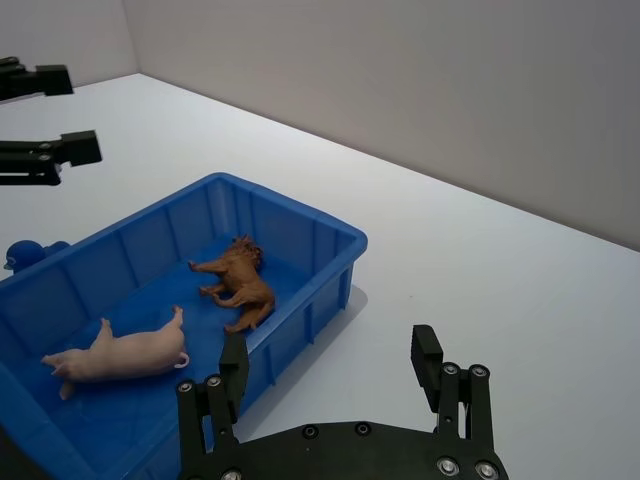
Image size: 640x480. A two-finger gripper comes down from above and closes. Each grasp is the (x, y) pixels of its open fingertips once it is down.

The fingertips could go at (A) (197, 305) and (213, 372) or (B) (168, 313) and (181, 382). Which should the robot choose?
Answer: B

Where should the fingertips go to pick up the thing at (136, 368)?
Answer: [[156, 324], [179, 395]]

